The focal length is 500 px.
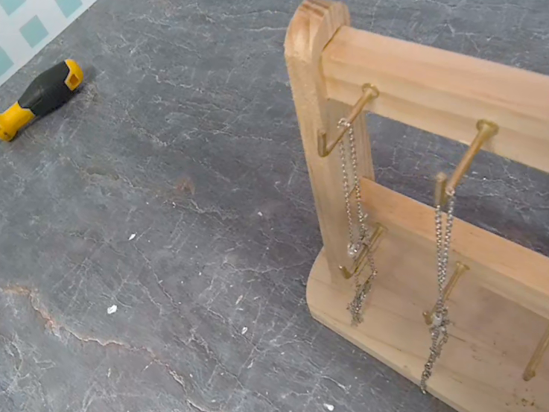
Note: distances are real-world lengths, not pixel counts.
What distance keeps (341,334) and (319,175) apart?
0.381ft

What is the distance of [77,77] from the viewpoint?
1.617 feet

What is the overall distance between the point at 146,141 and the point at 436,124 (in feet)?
1.05

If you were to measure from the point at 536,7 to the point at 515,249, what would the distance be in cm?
26.5

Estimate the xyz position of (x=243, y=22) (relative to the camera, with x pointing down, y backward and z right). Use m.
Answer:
(-0.167, -0.502, -0.035)

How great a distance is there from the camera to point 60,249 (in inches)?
15.97

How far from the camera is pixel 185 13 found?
0.53 m

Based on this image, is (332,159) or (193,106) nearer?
(332,159)

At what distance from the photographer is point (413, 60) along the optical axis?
0.583 ft

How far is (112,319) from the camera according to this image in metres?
0.36

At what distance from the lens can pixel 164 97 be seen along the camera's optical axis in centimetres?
47.4

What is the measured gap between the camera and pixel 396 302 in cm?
31.4

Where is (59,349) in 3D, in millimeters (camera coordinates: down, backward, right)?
(102, -356, -165)

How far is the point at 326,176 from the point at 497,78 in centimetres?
8.6

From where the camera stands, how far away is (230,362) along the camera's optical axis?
32.6 cm

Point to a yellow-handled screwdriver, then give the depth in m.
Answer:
(38, 97), 0.483 m

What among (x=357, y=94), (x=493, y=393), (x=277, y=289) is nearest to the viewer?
(x=357, y=94)

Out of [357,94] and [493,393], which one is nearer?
[357,94]
